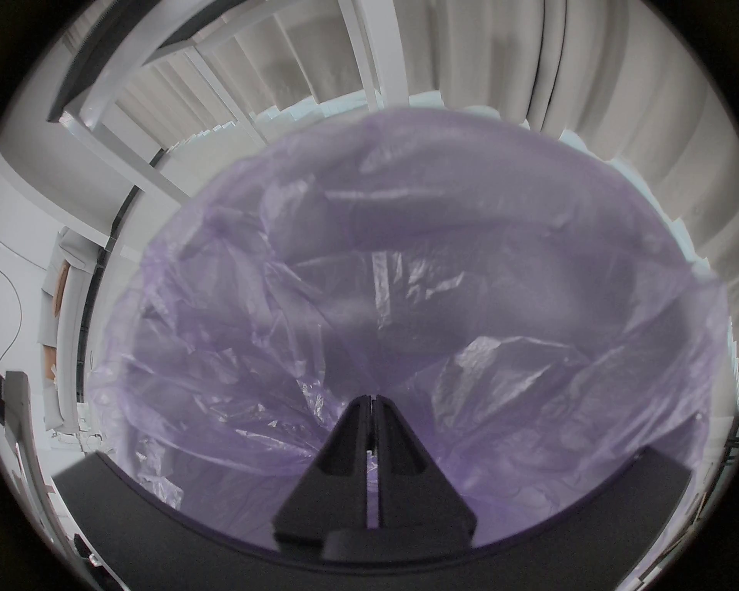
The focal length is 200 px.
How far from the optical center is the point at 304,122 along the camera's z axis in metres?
0.503

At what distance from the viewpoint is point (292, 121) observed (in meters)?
0.526
